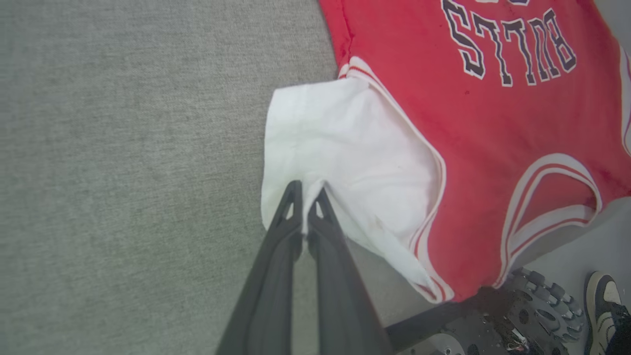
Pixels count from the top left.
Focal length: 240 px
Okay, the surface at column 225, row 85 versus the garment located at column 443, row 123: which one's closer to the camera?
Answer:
surface at column 225, row 85
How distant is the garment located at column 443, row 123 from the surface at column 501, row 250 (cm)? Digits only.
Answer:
10.9
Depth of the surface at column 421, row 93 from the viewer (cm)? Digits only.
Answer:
16.6
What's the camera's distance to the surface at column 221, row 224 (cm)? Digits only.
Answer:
12.7
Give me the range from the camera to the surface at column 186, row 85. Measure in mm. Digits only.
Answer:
130
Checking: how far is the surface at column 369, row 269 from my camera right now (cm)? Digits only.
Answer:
15.3
